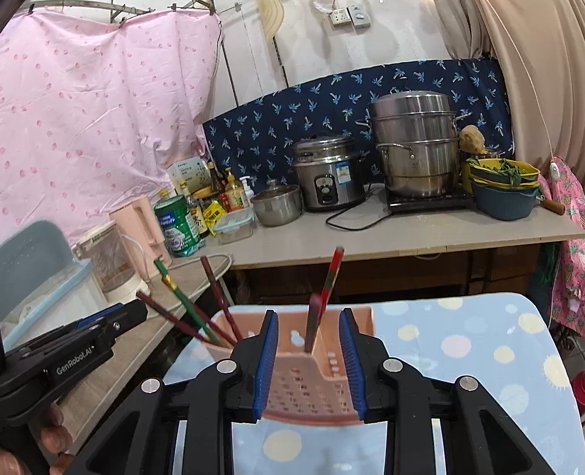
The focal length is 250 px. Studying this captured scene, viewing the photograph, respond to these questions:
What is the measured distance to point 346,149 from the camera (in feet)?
2.769

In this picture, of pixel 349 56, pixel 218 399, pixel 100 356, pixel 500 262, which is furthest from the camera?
pixel 349 56

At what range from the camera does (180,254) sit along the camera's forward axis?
2.834ft

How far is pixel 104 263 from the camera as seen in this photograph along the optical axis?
658 mm

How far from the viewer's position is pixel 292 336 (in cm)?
28.6

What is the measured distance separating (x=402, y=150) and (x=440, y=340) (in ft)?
1.736

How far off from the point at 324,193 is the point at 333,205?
53mm

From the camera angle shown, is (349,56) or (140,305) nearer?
(140,305)

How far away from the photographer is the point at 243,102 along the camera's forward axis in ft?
3.865

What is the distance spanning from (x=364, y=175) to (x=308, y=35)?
2.485ft

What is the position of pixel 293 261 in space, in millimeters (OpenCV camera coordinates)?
(2, 60, 641)

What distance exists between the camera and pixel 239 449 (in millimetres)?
241

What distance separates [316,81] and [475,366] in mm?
1107

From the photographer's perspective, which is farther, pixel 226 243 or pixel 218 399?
pixel 226 243

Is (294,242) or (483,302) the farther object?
(294,242)

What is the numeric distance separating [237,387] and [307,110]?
1.126 metres

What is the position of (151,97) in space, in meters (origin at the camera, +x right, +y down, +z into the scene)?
(-0.614, -0.610, 0.858)

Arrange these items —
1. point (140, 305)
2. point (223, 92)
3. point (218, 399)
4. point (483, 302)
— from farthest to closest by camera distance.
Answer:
point (223, 92), point (483, 302), point (140, 305), point (218, 399)

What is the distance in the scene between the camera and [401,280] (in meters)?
0.687

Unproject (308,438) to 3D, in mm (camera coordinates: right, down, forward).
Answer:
(15, 245, 241)

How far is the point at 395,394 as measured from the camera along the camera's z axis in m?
0.060

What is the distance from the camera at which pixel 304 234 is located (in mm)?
771

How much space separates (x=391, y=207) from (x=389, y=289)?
9.83 inches
